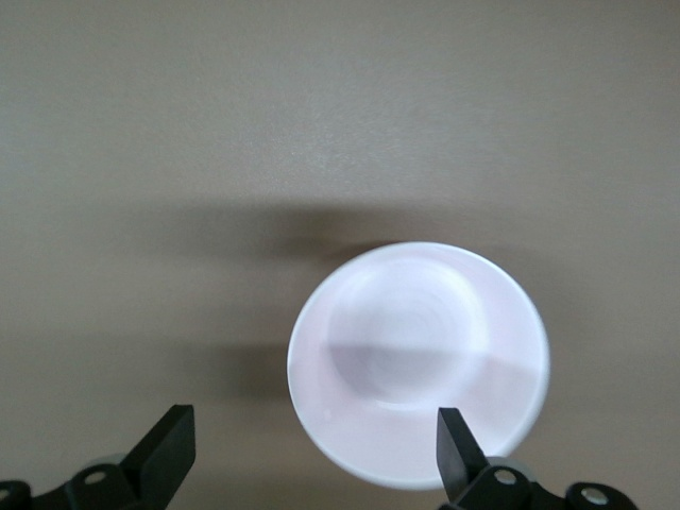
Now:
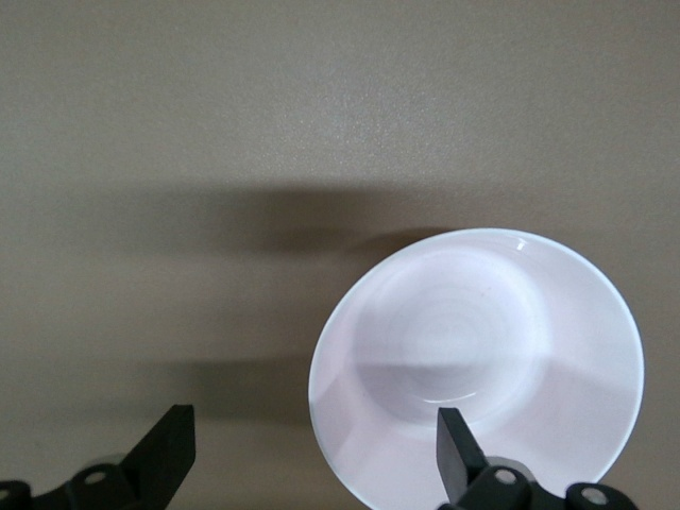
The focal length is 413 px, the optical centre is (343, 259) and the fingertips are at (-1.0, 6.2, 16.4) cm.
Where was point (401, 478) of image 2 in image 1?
[360, 442]
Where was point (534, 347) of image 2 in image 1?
[474, 342]
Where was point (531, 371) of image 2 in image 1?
[471, 360]
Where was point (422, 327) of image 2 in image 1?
[385, 322]
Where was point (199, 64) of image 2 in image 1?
[213, 106]
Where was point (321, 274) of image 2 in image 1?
[304, 275]
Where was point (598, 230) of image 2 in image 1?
[527, 247]
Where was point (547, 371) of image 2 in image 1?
[483, 360]
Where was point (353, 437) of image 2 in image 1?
[326, 410]
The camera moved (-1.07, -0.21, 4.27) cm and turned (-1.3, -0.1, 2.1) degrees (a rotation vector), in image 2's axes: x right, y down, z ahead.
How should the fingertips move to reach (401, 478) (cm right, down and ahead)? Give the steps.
Match in image 1: (360, 442)
Lens distortion: small
Corrected for the turn = (360, 442) rotated by (1.3, 0.1, -2.1) degrees = (367, 430)
Disparity in y = 430 - 478 = -48 px
Pixels from centre = 430 - 259 = 171 px
Depth = (focal length * move down - pixels from centre * move ahead) / disparity = (413 * (-0.21) - 171 * 4.27) / (-48) = (-86.73 - 730.17) / (-48) = -816.9 / (-48) = 17.0 cm
Right of the camera = (x - centre x) * depth / focal length = (401 - 343) * 17.0 / 413 = 2.4 cm
Down from the camera = (y - centre y) * depth / focal length = (478 - 259) * 17.0 / 413 = 9.0 cm
Offset = (right, down, depth) - fingertips = (2.4, 9.0, 17.0) - (-1.0, 6.2, 16.4) = (3.4, 2.8, 0.6) cm
Would the fingertips close on that exact spot? no
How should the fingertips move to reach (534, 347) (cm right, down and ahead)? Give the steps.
Match in image 1: (474, 342)
Lens distortion: small
Corrected for the turn = (474, 342) rotated by (1.3, 0.1, -2.1) degrees = (477, 327)
Disparity in x = 477 - 534 = -57 px
Pixels from centre = 477 - 343 = 134 px
Depth = (focal length * move right - pixels from centre * move ahead) / disparity = (413 * (-1.07) - 134 * 4.27) / (-57) = (-441.91 - 572.18) / (-57) = -1014.09 / (-57) = 17.8 cm
Right of the camera = (x - centre x) * depth / focal length = (534 - 343) * 17.8 / 413 = 8.2 cm
Down from the camera = (y - centre y) * depth / focal length = (347 - 259) * 17.8 / 413 = 3.8 cm
Offset = (right, down, depth) - fingertips = (8.2, 3.8, 17.8) - (-1.0, 6.2, 16.4) = (9.2, -2.4, 1.4) cm
Would the fingertips close on that exact spot? no
